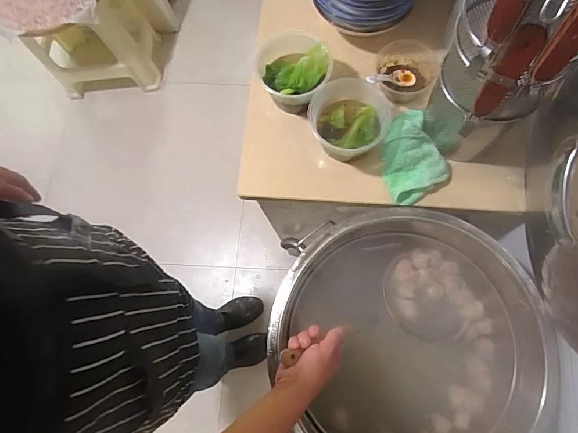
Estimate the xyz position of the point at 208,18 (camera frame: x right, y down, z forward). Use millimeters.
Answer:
(-359, -895, 1699)

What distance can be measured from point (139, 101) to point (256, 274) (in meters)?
0.879

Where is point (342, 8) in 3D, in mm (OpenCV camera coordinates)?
(95, -366, 644)

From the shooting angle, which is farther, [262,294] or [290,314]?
[262,294]

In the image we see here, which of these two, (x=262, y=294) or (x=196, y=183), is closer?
(x=262, y=294)

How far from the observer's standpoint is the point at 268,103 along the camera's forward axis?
2.296ft

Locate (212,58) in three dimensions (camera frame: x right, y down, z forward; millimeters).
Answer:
(-328, -684, 1632)

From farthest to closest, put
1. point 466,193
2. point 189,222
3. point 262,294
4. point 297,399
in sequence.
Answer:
1. point 189,222
2. point 262,294
3. point 466,193
4. point 297,399

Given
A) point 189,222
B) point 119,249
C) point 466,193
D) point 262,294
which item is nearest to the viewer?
point 119,249

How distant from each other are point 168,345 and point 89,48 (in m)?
1.504

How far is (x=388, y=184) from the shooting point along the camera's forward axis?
2.096ft

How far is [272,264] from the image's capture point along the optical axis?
1384 mm

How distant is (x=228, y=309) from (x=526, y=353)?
3.059 ft

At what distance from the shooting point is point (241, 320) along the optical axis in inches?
51.45

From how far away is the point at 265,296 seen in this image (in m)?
1.361

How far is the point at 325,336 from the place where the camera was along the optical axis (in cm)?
56.3

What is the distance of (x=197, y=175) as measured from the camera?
1.580 m

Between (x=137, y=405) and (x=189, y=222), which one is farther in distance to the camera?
(x=189, y=222)

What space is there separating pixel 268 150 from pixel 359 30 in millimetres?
282

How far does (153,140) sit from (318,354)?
4.383 ft

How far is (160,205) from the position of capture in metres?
1.545

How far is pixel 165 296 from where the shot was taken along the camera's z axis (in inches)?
23.14

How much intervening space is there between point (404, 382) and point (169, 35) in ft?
5.191
